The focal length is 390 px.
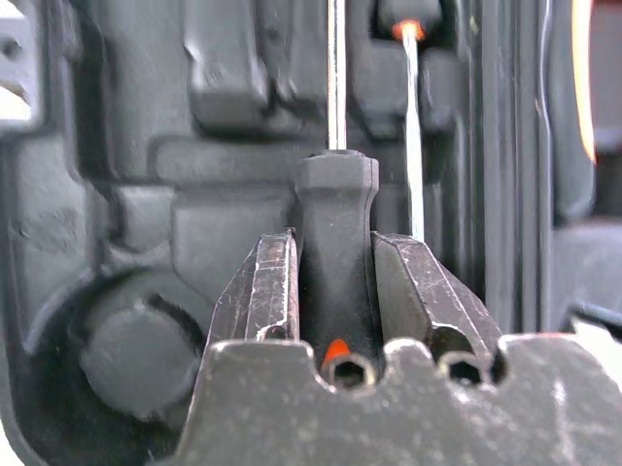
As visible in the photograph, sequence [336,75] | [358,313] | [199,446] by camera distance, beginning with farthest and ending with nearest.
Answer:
[336,75]
[358,313]
[199,446]

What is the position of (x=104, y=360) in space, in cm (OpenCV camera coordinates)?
(-6.2, 4.0, 11.6)

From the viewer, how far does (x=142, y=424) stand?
11.5 centimetres

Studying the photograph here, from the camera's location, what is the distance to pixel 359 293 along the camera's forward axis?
86 mm

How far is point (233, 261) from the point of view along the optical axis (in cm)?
11.4

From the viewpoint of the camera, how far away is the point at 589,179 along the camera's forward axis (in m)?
0.121

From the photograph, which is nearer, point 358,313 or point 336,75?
point 358,313

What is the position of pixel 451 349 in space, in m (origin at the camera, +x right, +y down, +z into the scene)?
(0.022, 0.018, 0.059)

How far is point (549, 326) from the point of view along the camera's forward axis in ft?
0.385

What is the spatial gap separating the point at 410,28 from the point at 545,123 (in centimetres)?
5.1

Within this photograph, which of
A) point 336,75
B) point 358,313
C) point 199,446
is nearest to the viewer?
point 199,446

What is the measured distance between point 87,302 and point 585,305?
0.507ft

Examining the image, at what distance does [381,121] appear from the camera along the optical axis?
4.75 inches

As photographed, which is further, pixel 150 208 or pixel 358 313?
pixel 150 208

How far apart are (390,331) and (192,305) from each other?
2.52 inches

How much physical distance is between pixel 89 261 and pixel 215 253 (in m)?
0.037

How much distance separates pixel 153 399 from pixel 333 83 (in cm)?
11.0

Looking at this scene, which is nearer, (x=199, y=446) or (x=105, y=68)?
(x=199, y=446)

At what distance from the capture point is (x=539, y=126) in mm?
118

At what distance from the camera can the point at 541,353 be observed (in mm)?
45

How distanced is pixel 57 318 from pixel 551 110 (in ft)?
0.535

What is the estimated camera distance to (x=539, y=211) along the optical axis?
118 mm

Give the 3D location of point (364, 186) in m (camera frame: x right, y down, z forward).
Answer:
(0.013, -0.010, 0.088)
